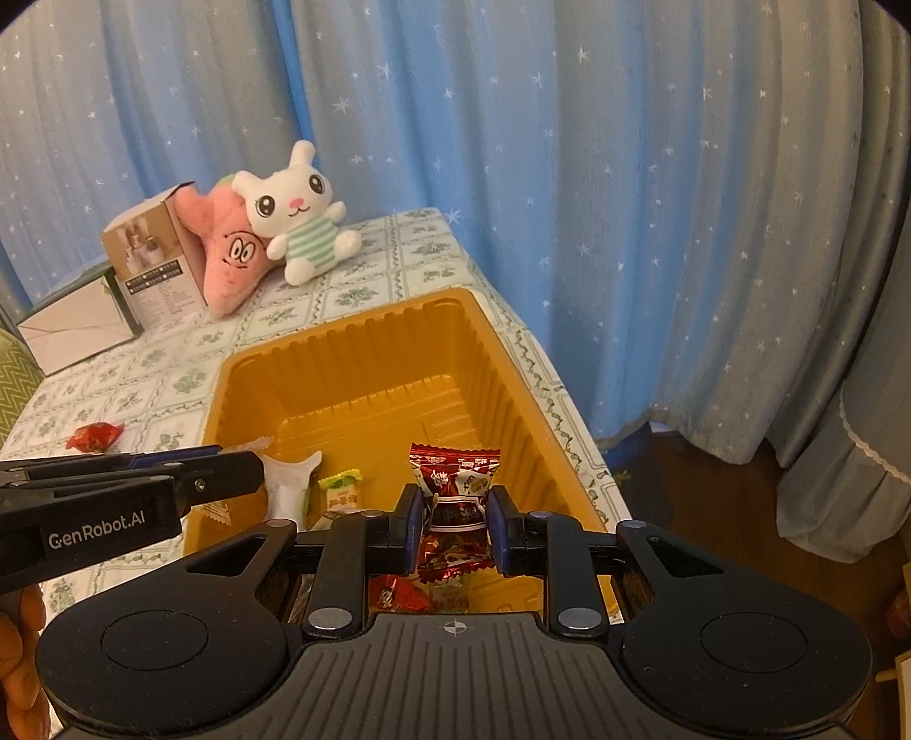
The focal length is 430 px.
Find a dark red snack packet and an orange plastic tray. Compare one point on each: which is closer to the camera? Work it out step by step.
Dark red snack packet: at (454, 479), depth ≈ 14.1 cm
Orange plastic tray: at (377, 381), depth ≈ 35.9 cm
Comparison: 14.1 < 35.9
Closer: dark red snack packet
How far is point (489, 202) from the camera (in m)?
0.750
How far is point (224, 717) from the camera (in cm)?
3.4
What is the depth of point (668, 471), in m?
1.118
